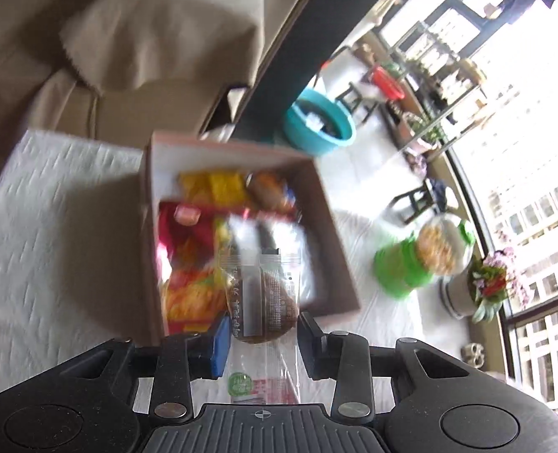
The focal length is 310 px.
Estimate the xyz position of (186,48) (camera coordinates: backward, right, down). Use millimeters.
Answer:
(-433, -146, -294)

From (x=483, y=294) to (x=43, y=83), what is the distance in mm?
1888

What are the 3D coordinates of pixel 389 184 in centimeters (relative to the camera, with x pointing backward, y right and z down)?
(-177.2, 66.4, -25.7)

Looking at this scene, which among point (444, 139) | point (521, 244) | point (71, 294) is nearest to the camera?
point (71, 294)

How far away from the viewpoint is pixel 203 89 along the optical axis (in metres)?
0.529

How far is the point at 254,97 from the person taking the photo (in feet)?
3.835

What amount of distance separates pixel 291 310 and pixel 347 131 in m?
1.450

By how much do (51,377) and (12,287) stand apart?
23.5 cm

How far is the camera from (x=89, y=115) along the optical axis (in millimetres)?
523

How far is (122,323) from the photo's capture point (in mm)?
247

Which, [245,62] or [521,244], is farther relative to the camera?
[521,244]

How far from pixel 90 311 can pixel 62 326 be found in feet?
0.103

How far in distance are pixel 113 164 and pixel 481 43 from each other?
2.837 metres

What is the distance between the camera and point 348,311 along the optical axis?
312 millimetres

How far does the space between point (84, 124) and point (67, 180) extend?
0.359 m

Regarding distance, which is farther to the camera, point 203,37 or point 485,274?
point 485,274

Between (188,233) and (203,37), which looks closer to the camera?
(188,233)

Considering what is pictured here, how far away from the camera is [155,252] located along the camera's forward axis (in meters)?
0.236

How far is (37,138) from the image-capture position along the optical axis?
0.277 m

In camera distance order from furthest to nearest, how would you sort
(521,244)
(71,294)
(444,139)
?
(444,139), (521,244), (71,294)

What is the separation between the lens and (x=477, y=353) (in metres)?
1.364

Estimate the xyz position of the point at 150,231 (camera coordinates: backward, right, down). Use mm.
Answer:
(-247, -108, 3)

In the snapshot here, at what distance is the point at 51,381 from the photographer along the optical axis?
5.5 centimetres
